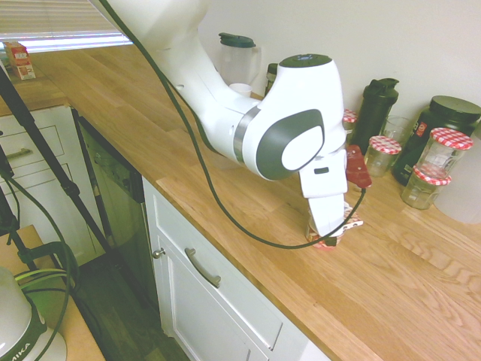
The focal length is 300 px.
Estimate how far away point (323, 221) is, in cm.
44.1
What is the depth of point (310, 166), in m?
0.44
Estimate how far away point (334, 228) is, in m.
0.45
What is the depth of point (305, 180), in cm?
43.3
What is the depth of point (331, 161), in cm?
43.5
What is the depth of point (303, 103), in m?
0.37
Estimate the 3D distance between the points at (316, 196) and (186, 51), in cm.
25.6
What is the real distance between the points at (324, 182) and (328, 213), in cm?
4.7
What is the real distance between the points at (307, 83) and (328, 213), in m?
0.19
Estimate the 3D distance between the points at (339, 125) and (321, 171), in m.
0.07
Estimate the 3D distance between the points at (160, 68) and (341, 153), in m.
0.28
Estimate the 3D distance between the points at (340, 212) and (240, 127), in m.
0.19
